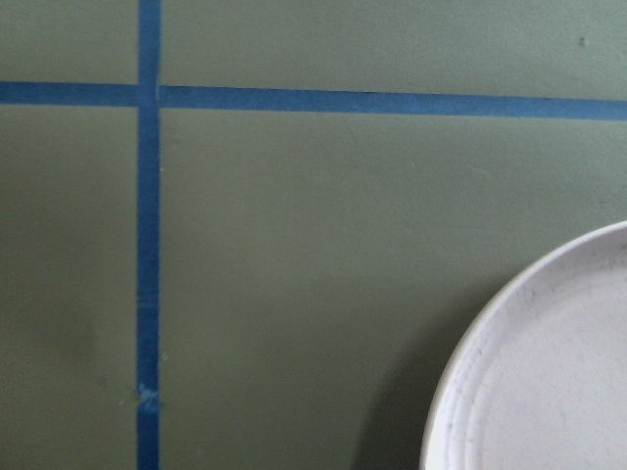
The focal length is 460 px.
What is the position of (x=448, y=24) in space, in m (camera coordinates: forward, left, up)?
(0.215, -0.063, 0.100)

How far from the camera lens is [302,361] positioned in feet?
0.692

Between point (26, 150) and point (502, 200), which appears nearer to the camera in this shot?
point (26, 150)

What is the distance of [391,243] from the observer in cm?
21.4

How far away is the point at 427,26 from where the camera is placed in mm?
214

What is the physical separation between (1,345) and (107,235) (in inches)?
2.60

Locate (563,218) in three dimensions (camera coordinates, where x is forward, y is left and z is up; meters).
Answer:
(0.222, -0.122, 0.009)

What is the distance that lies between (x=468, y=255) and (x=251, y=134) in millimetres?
117

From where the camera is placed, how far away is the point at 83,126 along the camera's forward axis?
200 millimetres

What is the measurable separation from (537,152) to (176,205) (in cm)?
17.2

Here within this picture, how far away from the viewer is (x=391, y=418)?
0.216 metres

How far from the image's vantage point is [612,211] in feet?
0.738

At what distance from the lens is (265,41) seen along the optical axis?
20.7cm

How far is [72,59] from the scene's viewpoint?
19.9 centimetres

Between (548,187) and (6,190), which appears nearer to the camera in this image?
(6,190)

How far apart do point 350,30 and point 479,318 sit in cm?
14.2

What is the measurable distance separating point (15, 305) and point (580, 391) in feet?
0.864

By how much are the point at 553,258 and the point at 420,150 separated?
0.246 ft

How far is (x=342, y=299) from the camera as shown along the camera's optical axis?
0.212m

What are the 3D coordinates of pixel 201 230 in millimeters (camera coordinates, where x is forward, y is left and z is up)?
(206, 51, 3)
